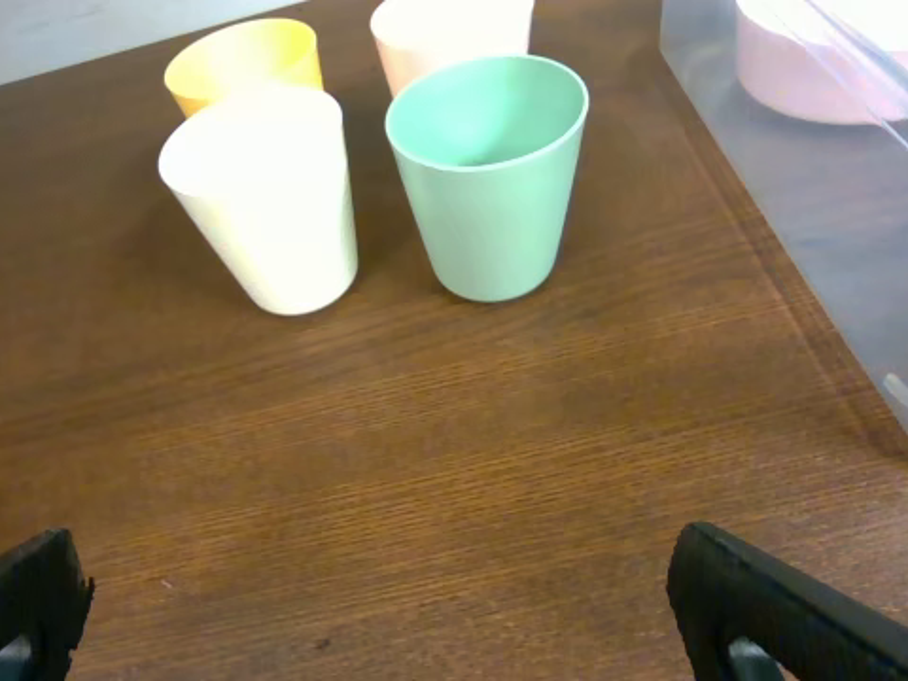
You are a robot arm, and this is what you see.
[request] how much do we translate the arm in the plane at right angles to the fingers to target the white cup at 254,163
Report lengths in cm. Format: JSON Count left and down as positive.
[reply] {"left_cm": 6.0, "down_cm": -2.2}
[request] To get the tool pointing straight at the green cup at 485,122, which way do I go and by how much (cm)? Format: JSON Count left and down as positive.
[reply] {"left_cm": -4.5, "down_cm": -4.0}
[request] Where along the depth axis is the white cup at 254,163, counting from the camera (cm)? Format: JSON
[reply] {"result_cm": 28.2}
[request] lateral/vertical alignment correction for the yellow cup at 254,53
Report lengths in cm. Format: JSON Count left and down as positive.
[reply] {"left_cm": 7.0, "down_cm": -6.7}
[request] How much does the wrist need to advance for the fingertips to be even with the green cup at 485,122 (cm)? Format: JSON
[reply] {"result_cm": 21.7}
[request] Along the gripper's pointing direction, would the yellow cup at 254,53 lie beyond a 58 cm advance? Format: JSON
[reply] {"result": false}
